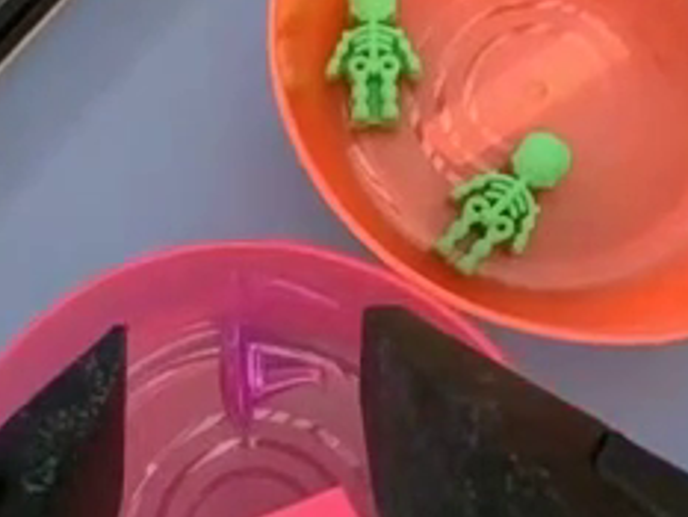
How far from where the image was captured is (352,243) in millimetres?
225

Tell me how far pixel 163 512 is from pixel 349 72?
0.105 meters

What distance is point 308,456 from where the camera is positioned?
213 millimetres

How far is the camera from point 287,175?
0.742ft

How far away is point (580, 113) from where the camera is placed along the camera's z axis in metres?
0.227

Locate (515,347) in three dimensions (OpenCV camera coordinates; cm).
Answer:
(3.5, 1.9, 22.2)

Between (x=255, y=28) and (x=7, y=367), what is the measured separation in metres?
0.105

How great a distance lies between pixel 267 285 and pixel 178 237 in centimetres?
4.2

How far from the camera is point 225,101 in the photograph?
22.7 cm

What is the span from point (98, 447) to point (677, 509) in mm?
42

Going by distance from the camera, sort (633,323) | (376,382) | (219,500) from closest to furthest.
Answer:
1. (376,382)
2. (633,323)
3. (219,500)

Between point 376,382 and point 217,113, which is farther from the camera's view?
point 217,113

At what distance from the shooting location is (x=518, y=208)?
0.211 meters

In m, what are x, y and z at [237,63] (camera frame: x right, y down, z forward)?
(-0.026, -0.047, 0.229)

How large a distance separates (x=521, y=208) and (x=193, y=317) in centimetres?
7.2

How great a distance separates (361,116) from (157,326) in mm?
65

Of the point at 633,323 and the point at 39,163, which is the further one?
the point at 39,163

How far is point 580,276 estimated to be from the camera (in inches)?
8.57

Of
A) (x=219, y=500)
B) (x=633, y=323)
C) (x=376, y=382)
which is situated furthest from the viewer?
(x=219, y=500)

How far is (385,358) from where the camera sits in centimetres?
10.0

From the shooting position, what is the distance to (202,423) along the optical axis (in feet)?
0.698

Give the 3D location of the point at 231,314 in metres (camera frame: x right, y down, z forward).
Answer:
(-0.024, 0.012, 0.201)

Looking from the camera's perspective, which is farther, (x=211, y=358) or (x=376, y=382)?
(x=211, y=358)
